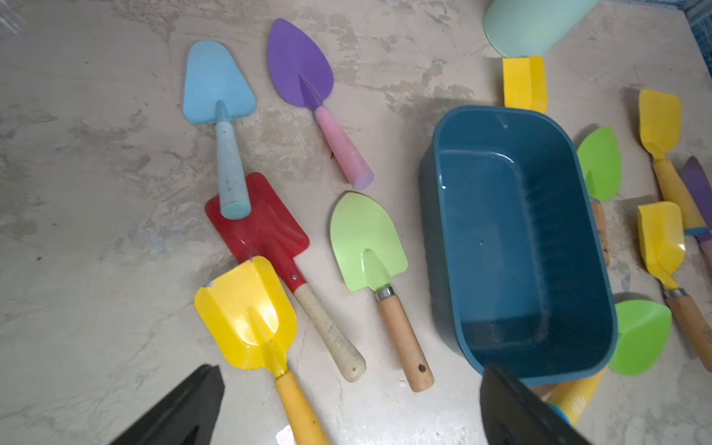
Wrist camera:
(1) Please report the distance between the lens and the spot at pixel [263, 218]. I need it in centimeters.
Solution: As far as I can tell, the spot at pixel [263, 218] is 27 centimeters from the camera.
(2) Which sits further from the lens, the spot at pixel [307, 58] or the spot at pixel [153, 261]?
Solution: From the camera's viewpoint, the farther of the spot at pixel [153, 261] and the spot at pixel [307, 58] is the spot at pixel [307, 58].
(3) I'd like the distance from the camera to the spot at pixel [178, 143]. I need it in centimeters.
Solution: The estimated depth of the spot at pixel [178, 143] from the camera is 28 centimeters.
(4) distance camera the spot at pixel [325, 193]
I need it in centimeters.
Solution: The spot at pixel [325, 193] appears at a camera distance of 30 centimeters.
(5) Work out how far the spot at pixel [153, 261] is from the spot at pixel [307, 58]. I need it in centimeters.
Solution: The vector from the spot at pixel [153, 261] to the spot at pixel [307, 58] has a length of 26 centimeters.
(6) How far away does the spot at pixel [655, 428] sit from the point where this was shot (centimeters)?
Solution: The distance between the lens and the spot at pixel [655, 428] is 31 centimeters.
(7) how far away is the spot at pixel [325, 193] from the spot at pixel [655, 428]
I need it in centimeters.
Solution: The segment joining the spot at pixel [655, 428] and the spot at pixel [325, 193] has a length of 44 centimeters.
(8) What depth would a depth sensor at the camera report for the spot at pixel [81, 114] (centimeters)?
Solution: The distance between the lens and the spot at pixel [81, 114] is 27 centimeters.
